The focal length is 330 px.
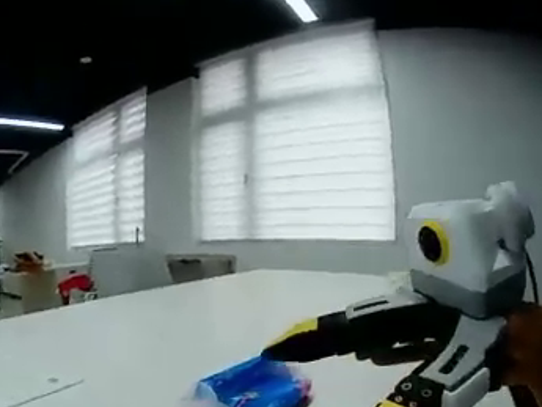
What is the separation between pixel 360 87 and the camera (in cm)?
226.5

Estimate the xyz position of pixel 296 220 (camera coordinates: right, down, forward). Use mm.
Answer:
(179, 123, 2402)

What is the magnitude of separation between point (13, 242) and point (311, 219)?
18.462 feet

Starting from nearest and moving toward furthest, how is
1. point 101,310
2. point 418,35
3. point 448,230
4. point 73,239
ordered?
point 448,230
point 101,310
point 418,35
point 73,239

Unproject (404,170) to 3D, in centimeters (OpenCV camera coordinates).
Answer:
(86.6, -25.2, 207.6)

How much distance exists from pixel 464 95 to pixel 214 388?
2.325m

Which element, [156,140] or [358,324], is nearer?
[358,324]

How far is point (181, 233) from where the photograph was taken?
9.380 ft

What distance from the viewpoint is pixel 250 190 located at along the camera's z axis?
2599 mm

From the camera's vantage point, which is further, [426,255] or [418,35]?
[418,35]

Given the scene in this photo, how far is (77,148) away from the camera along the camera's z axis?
3.892 m

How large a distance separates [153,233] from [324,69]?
2.084 meters

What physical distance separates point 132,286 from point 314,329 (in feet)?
4.635

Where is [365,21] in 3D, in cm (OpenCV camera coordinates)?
(72.2, -147.8, 227.6)

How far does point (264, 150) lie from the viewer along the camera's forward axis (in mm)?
2572

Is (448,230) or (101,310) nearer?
(448,230)

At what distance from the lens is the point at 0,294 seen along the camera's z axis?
3.761 m

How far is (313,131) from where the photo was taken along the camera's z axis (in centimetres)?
240.3

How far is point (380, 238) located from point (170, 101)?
2297 millimetres

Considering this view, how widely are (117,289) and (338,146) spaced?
1.692 meters

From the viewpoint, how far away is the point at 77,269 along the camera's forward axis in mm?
2874

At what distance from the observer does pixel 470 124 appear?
1882 mm

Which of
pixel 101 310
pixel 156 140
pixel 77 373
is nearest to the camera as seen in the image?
pixel 77 373
